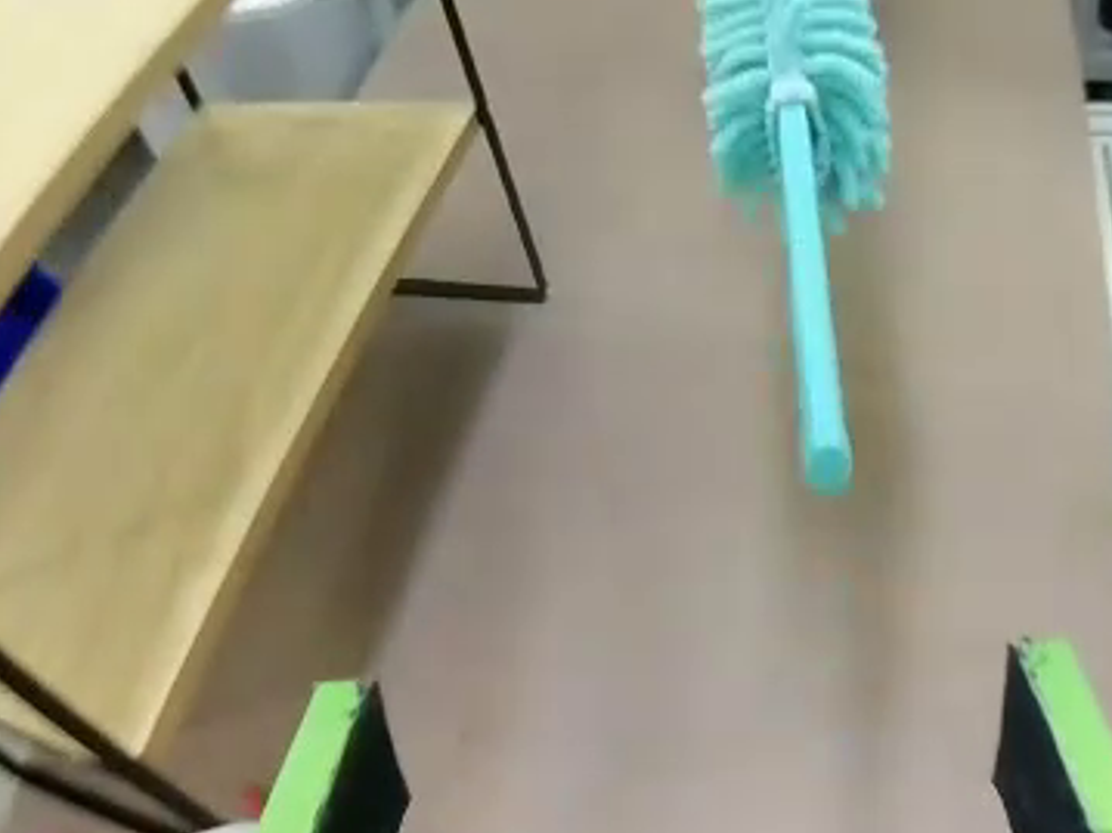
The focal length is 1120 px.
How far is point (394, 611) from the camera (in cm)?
60.6
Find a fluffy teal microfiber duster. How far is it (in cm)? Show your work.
Position in the image: (797, 103)
Edges: (712, 136), (886, 125)
Size in the image = sqrt((886 - 712)**2 + (136 - 125)**2) = 174 px
Real size ~ 6.3 cm
Distance from the camera = focal length * real size / size in the image = 1120 * 6.3 / 174 = 40.6 cm
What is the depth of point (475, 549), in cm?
62.4
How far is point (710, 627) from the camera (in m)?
0.566
